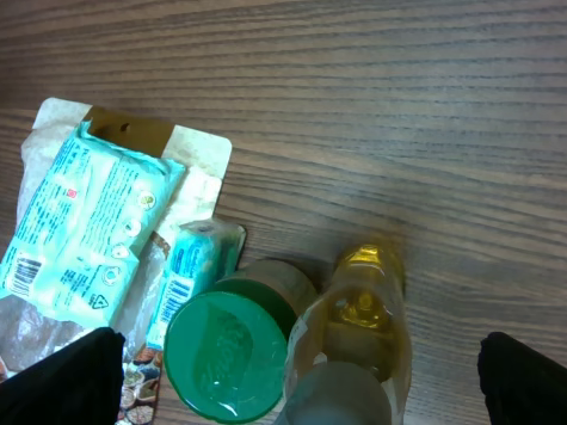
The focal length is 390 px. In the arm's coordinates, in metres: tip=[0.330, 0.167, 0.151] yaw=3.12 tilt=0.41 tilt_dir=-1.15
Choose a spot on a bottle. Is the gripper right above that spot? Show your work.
Bottle: pixel (349, 358)
Where the gripper would land: (327, 308)
Error right in the image ≈ 0.008 m
Error up in the image ≈ -0.009 m
Image right, in the arm's axes = (cos(yaw), sin(yaw)) = (cos(3.12), sin(3.12)) = (-1.000, 0.022)
Image up, in the arm's axes = (-sin(yaw), cos(yaw)) = (-0.022, -1.000)
Move = error right × image right + error up × image up = 0.008 × (-1.000, 0.022) + (-0.009) × (-0.022, -1.000) = (-0.008, 0.009) m
Goal = tip + move = (0.330, 0.167) + (-0.008, 0.009) = (0.322, 0.176) m
Length of the move = √((-0.008)² + 0.009²) = 0.012 m
Lined up (within 0.02 m)? 0.012 < 0.02, so yes
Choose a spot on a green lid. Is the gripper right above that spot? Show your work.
Green lid: pixel (223, 342)
Where the gripper would land: (327, 308)
Error right in the image ≈ -0.056 m
Error up in the image ≈ -0.034 m
Image right, in the arm's axes = (cos(yaw), sin(yaw)) = (cos(3.12), sin(3.12)) = (-1.000, 0.022)
Image up, in the arm's axes = (-sin(yaw), cos(yaw)) = (-0.022, -1.000)
Move = error right × image right + error up × image up = -0.056 × (-1.000, 0.022) + (-0.034) × (-0.022, -1.000) = (0.057, 0.033) m
Goal = tip + move = (0.330, 0.167) + (0.057, 0.033) = (0.387, 0.200) m
Length of the move = √(0.057² + 0.033²) = 0.066 m
Lined up (within 0.02 m)? 0.066 ≥ 0.02, so no
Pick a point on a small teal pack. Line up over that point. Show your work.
Small teal pack: pixel (202, 262)
Where the gripper would land: (327, 308)
Error right in the image ≈ -0.083 m
Error up in the image ≈ -0.003 m
Image right, in the arm's axes = (cos(yaw), sin(yaw)) = (cos(3.12), sin(3.12)) = (-1.000, 0.022)
Image up, in the arm's axes = (-sin(yaw), cos(yaw)) = (-0.022, -1.000)
Move = error right × image right + error up × image up = -0.083 × (-1.000, 0.022) + (-0.003) × (-0.022, -1.000) = (0.083, 0.001) m
Goal = tip + move = (0.330, 0.167) + (0.083, 0.001) = (0.413, 0.168) m
Length of the move = √(0.083² + 0.001²) = 0.083 m
Lined up already (within 0.02 m)? 0.083 ≥ 0.02, so no
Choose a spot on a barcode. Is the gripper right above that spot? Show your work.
Barcode: pixel (28, 265)
Where the gripper would land: (327, 308)
Error right in the image ≈ -0.199 m
Error up in the image ≈ -0.010 m, ignoring height (the point only appears above the landing spot because of the viewpoint)
Image right, in the arm's axes = (cos(yaw), sin(yaw)) = (cos(3.12), sin(3.12)) = (-1.000, 0.022)
Image up, in the arm's axes = (-sin(yaw), cos(yaw)) = (-0.022, -1.000)
Move = error right × image right + error up × image up = -0.199 × (-1.000, 0.022) + (-0.010) × (-0.022, -1.000) = (0.199, 0.006) m
Goal = tip + move = (0.330, 0.167) + (0.199, 0.006) = (0.529, 0.173) m
Length of the move = √(0.199² + 0.006²) = 0.199 m
Lined up (within 0.02 m)? 0.199 ≥ 0.02, so no
